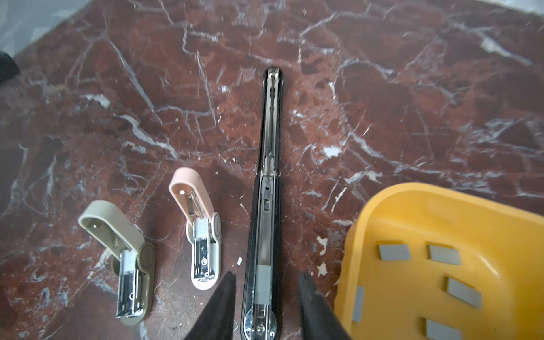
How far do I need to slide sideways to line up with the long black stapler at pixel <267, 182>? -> right by 0.004 meters
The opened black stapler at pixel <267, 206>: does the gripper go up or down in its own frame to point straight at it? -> down
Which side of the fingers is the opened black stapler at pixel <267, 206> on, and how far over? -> right by 0.004 meters
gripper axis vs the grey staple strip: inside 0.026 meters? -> no
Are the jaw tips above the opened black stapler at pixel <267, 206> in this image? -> no
